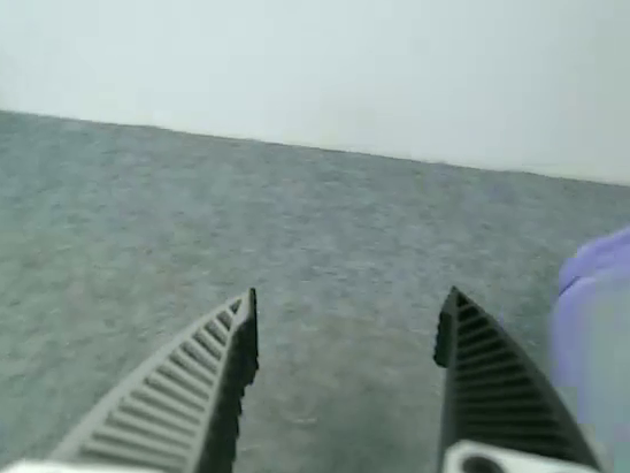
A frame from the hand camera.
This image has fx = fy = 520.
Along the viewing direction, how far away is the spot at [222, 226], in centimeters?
46.4 cm

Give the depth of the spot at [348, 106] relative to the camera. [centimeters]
54.1 cm

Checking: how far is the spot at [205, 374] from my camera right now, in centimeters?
9.9 cm

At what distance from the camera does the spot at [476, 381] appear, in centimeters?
9.7 cm

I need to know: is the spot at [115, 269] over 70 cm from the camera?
no

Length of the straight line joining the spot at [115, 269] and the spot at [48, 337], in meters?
0.071 m

